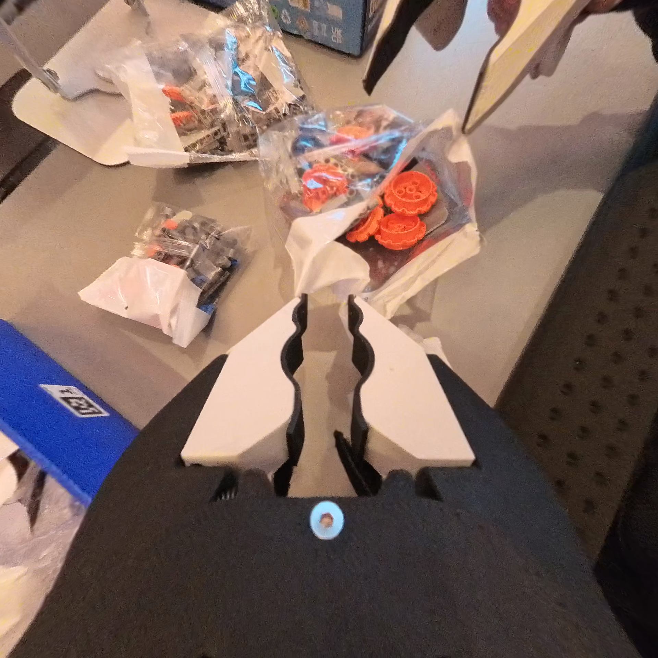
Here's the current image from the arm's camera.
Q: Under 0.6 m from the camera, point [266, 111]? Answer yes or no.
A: Yes
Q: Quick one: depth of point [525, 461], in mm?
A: Estimated at 62 mm.
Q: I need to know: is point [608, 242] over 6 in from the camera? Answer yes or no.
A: Yes
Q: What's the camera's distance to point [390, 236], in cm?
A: It's 16.4 cm away.
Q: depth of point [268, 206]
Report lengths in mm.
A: I'd say 272 mm.
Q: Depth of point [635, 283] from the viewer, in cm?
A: 22.5 cm from the camera.
